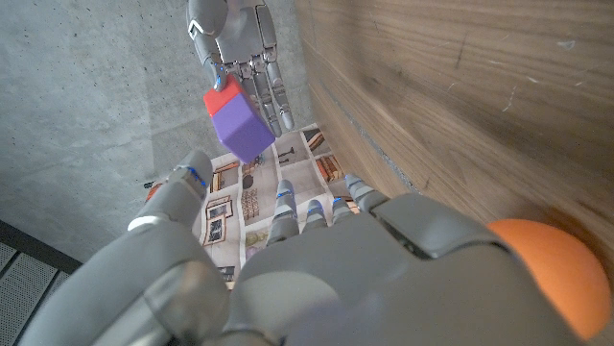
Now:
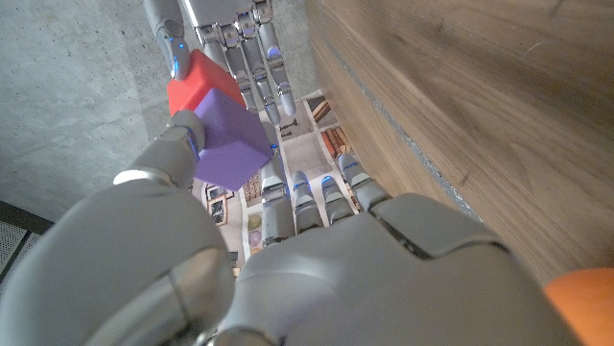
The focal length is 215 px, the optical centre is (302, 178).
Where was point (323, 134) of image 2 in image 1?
[318, 161]
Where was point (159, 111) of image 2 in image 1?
[168, 136]
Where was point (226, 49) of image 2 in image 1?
[242, 80]
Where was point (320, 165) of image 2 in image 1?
[315, 188]
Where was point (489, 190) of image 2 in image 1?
[443, 189]
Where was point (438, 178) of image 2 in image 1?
[410, 187]
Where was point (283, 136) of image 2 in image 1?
[281, 163]
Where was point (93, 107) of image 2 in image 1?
[107, 131]
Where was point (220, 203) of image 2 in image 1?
[219, 221]
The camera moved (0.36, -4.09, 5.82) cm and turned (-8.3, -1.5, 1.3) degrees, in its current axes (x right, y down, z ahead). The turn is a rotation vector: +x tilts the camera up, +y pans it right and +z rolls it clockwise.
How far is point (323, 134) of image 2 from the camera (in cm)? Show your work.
Match in image 1: (318, 161)
Lens distortion: small
Corrected for the turn = (318, 161) rotated by (8.3, 1.5, -1.3) degrees = (323, 129)
Shift in y = 129 - 134 = -5 px, too small to triangulate
Estimated depth ~ 79.1 cm
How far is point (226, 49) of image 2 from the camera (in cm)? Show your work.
Match in image 1: (242, 80)
Lens distortion: small, but non-square pixels can throw off triangulation
Estimated depth ~ 23.4 cm
